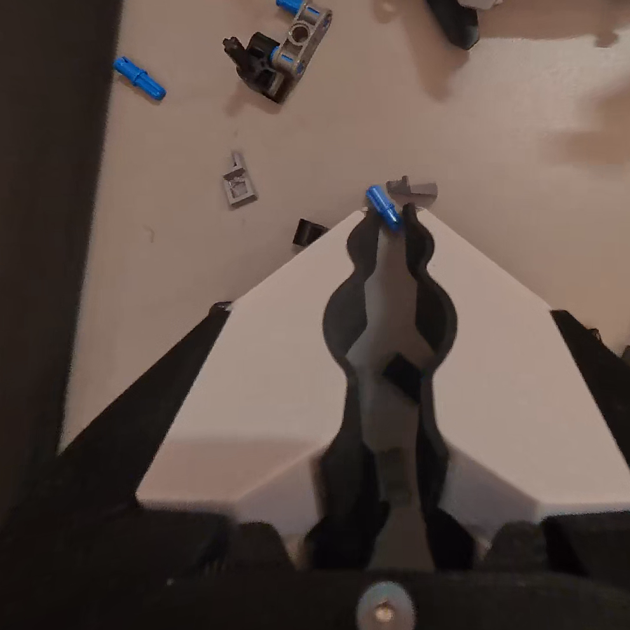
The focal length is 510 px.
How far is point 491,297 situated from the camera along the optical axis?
0.09 m

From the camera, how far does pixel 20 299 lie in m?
0.16

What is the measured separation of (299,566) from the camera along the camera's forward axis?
0.545 feet

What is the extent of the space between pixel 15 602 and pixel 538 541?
0.06 meters

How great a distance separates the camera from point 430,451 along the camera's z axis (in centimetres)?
7.4

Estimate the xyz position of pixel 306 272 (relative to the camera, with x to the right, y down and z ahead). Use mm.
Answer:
(-1, -9, 105)

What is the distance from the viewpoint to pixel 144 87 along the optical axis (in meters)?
0.16

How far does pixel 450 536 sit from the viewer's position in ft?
0.51

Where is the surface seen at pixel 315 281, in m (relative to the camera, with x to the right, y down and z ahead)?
(0.001, -0.007, 0.102)

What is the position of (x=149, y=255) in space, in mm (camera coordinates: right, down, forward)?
(-49, -20, 168)

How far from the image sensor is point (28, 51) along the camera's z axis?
5.92 inches

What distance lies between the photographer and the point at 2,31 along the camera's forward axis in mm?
150

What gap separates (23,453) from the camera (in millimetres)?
166
